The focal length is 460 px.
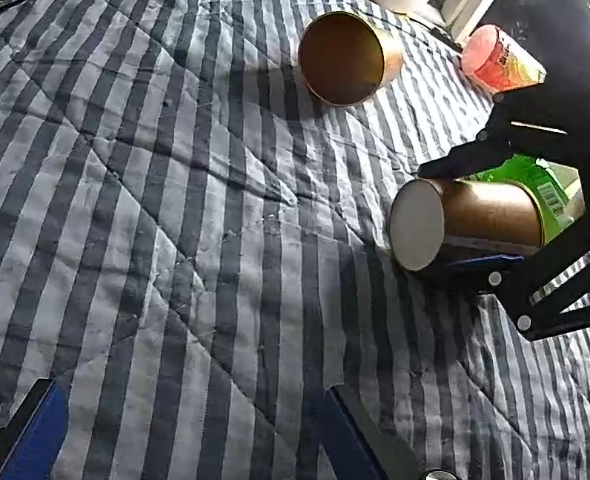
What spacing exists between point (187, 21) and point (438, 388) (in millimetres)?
330

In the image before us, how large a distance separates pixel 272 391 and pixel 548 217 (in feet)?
0.91

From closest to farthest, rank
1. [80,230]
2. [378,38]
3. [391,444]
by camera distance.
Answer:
1. [391,444]
2. [80,230]
3. [378,38]

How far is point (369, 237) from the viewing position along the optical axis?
282 mm

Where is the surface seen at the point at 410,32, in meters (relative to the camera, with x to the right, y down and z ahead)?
(0.168, -0.277, 0.562)

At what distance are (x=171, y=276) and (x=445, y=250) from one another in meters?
0.14

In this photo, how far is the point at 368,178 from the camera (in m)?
0.32

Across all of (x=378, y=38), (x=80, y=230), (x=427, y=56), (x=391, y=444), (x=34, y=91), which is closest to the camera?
(x=391, y=444)

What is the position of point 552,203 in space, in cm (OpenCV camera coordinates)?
(22.0, -3.2, 34.1)

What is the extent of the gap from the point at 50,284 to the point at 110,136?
10.0cm

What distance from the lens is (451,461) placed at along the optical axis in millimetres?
220

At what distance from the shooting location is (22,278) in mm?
171

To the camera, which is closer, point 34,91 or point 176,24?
point 34,91

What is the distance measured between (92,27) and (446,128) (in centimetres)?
33.6

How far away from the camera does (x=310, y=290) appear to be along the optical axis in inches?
9.34

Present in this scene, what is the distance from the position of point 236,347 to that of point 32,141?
0.15 meters

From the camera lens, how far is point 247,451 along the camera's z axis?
0.579 ft

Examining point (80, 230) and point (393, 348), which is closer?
point (80, 230)

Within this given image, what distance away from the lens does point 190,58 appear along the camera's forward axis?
31.3 centimetres

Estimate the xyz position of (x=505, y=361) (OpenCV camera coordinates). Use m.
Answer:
(0.148, 0.078, 0.282)

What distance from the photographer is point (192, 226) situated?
0.743 feet

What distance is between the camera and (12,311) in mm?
161

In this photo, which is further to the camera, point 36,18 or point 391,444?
point 36,18
